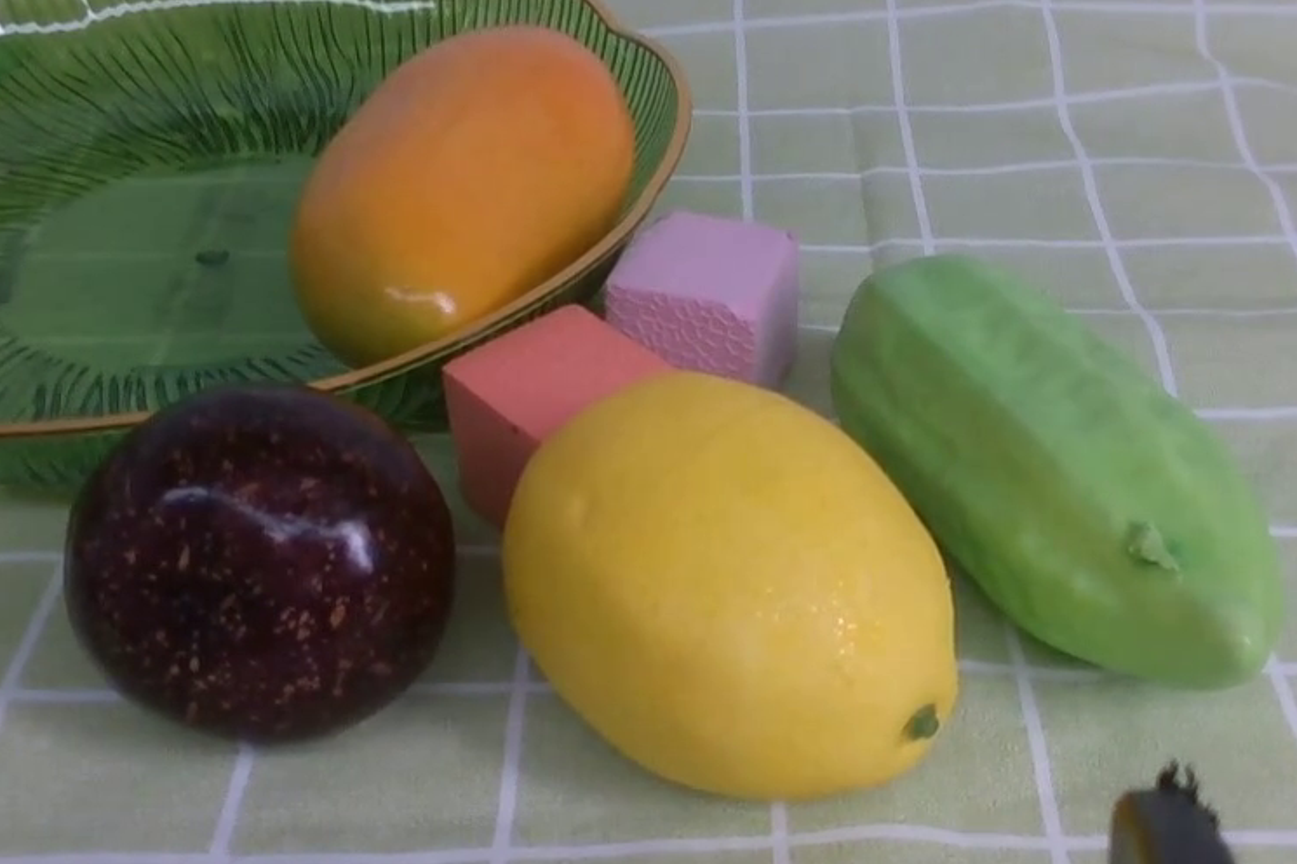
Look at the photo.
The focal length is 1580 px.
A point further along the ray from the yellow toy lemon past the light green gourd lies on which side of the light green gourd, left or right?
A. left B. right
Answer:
B
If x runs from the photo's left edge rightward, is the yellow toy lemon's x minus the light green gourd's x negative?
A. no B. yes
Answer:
B
